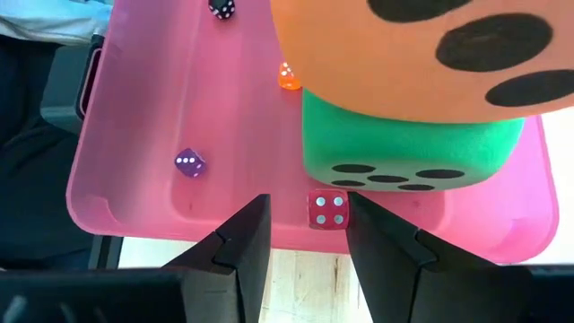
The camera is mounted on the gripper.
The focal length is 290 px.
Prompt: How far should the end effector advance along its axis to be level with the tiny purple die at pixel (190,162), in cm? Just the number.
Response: 7.1

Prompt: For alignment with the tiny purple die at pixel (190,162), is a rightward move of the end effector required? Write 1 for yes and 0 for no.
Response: 0

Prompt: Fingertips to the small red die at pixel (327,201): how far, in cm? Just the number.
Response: 0.8

